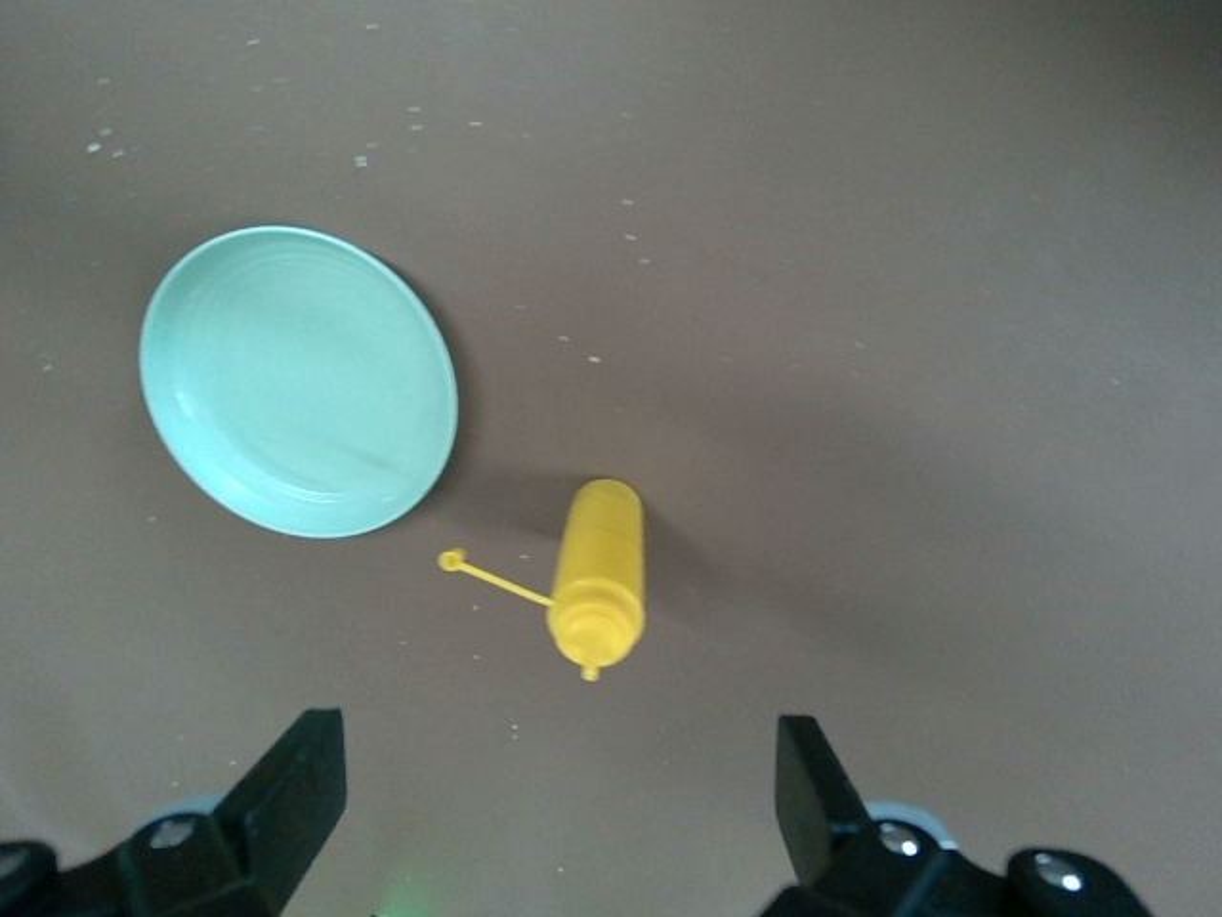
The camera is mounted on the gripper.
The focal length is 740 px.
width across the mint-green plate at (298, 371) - 198 millimeters
